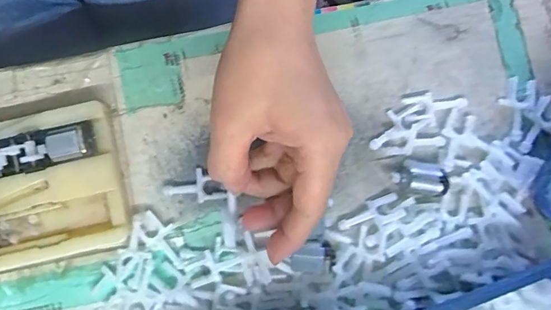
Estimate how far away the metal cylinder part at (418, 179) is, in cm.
27.3
